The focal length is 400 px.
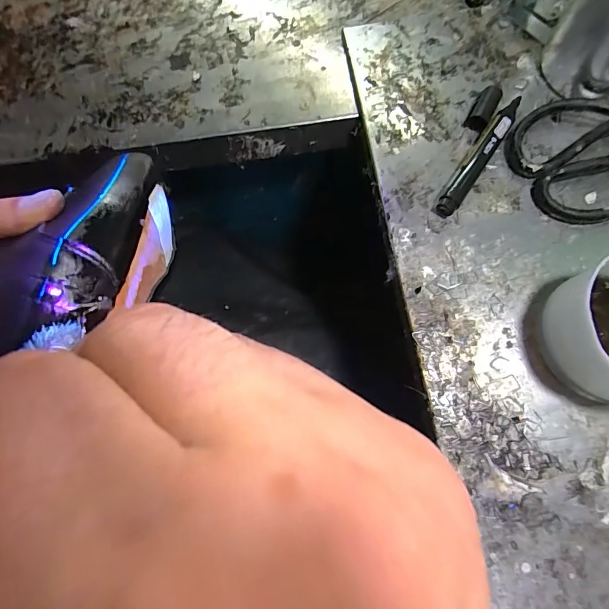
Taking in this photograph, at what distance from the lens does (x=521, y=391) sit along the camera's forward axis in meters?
0.284

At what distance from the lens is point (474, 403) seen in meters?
0.281

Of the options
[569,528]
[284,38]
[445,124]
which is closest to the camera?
[569,528]

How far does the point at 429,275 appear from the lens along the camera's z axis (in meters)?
0.309

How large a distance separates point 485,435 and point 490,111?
257 mm

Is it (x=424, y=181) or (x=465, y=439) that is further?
(x=424, y=181)

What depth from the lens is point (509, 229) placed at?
0.317m

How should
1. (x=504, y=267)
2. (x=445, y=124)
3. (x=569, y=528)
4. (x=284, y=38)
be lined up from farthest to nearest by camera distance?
(x=284, y=38), (x=445, y=124), (x=504, y=267), (x=569, y=528)

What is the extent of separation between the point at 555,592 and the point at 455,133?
0.338 metres

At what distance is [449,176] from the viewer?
0.331 m

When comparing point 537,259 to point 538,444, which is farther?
point 537,259

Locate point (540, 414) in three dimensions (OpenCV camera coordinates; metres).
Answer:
(0.163, 0.076, 0.278)

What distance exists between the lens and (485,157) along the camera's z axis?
1.067ft

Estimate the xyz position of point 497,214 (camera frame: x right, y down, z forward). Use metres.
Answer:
(0.154, -0.072, 0.321)

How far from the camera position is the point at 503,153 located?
333 mm

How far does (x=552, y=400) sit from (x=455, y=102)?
257mm

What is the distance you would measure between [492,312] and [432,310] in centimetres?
4.4

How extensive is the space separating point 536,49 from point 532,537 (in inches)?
15.77

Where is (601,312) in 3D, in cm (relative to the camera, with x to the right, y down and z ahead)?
(21.6, 0.6, 29.3)

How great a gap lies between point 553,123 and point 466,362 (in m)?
0.224

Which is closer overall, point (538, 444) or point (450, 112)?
point (538, 444)

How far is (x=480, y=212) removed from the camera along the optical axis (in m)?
0.321

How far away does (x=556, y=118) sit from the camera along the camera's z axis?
0.342 m
